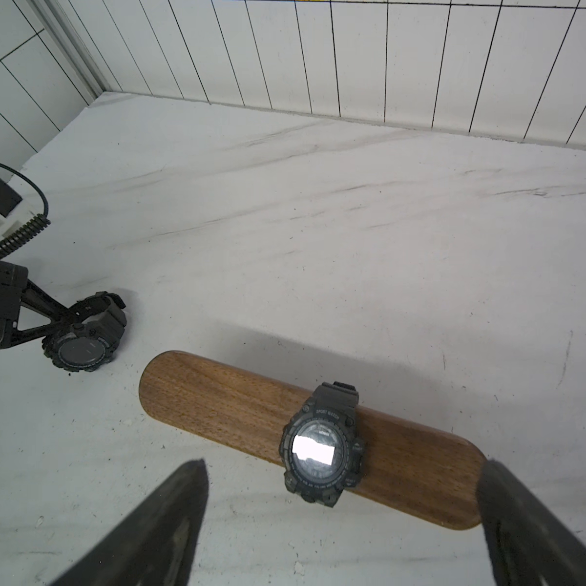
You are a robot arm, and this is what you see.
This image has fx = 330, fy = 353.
Can you tell me the distance from the gripper's fingers to the wooden stand at 216,400? Answer in mm. Reply in plain English.
Answer:
170 millimetres.
